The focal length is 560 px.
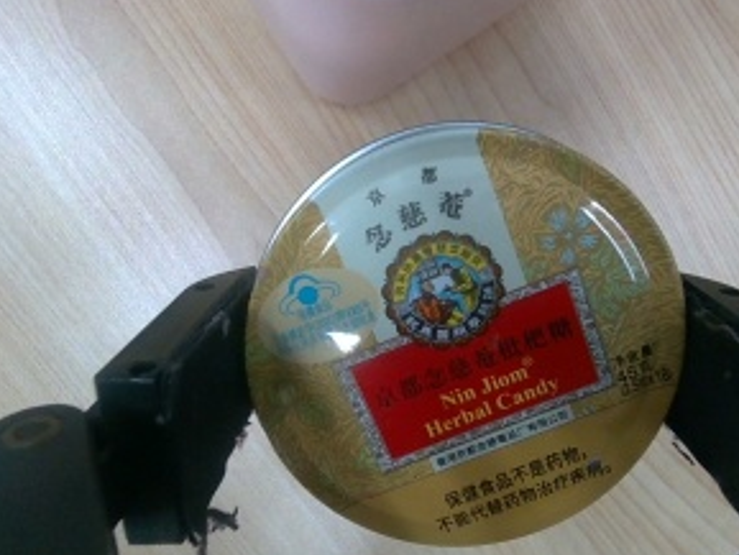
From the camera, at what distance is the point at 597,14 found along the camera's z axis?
0.22 metres

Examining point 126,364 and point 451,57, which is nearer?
point 126,364

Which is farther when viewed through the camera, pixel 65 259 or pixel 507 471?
pixel 65 259

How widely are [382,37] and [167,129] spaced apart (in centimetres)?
11.5

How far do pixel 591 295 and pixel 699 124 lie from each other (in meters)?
0.20

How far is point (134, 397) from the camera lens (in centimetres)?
6.6

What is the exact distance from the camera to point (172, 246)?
0.724 feet

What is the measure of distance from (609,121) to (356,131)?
0.10 metres

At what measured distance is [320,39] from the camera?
0.14 meters

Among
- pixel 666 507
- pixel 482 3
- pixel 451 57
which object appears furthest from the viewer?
pixel 666 507

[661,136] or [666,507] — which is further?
[666,507]

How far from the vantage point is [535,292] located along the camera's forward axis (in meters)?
0.08

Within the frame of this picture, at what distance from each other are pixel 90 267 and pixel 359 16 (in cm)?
15.8

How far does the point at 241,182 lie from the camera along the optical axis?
21.9cm

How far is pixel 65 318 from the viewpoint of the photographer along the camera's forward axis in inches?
8.73

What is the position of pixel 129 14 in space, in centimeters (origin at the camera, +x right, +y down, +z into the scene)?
(-8.8, -9.7, 20.9)

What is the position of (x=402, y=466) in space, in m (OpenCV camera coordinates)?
(0.005, 0.029, 0.084)

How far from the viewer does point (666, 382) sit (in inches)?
3.24

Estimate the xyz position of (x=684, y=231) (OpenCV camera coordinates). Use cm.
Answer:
(13.6, -2.0, 23.2)

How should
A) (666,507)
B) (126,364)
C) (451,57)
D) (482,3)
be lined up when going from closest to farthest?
(126,364) → (482,3) → (451,57) → (666,507)

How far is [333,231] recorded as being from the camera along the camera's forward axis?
7.8cm

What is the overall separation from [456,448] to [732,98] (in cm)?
22.5
